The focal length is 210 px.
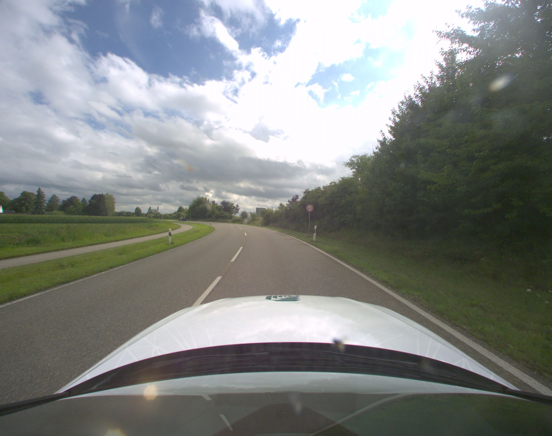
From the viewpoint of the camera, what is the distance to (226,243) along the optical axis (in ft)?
43.5

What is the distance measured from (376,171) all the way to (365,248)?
15.1 ft

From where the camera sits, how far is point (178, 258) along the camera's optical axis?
8432 millimetres

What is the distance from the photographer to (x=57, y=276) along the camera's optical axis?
19.4 ft

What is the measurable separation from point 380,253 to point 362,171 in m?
8.75

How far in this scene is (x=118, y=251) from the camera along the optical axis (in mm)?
10929

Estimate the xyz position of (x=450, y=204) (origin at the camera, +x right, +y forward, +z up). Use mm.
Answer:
(7230, 8763, 508)

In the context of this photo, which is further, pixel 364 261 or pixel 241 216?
pixel 241 216

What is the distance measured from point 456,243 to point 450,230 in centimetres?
128

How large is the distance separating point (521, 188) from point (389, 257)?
422cm

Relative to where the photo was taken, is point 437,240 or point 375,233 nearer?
point 437,240

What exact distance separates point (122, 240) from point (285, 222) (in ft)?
70.7

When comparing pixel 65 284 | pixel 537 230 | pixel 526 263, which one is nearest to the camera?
pixel 65 284

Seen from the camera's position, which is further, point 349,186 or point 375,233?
point 349,186

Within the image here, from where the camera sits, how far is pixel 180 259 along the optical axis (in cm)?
824

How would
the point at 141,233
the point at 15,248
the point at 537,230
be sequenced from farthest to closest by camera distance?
the point at 141,233 → the point at 15,248 → the point at 537,230

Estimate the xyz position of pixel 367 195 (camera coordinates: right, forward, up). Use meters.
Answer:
(5.90, 13.91, 1.38)

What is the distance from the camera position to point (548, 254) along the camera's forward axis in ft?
17.7

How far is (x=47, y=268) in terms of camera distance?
7208mm

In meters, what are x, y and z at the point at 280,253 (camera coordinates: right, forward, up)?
(0.01, 9.01, -1.57)

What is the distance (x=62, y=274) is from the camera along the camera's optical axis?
6117mm

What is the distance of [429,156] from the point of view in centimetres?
800

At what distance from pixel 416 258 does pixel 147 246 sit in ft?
46.9
